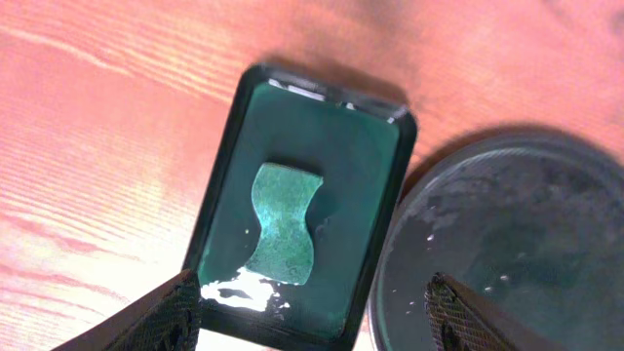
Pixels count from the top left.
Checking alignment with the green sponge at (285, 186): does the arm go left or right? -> left
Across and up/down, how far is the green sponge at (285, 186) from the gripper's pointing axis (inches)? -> left by 1.2 inches; down by 3.2 inches
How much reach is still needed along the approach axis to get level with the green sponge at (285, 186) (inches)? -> roughly 8.5 inches
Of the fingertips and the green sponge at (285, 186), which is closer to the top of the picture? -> the green sponge at (285, 186)
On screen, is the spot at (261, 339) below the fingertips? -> yes
